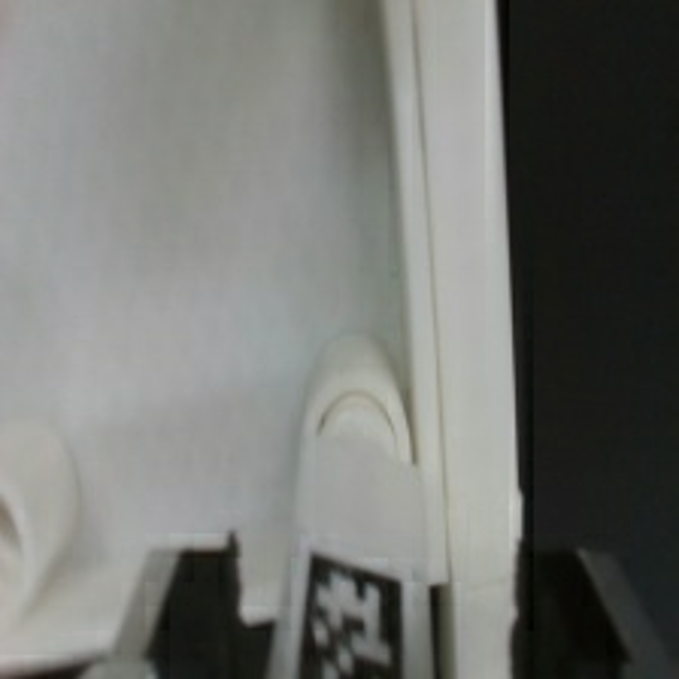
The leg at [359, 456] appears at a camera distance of 94 millimeters.
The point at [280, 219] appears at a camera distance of 154 millimeters.
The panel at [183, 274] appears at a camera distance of 157 millimeters.
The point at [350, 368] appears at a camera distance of 144 millimeters.
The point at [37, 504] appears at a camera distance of 152 millimeters.
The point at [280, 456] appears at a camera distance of 165 millimeters.
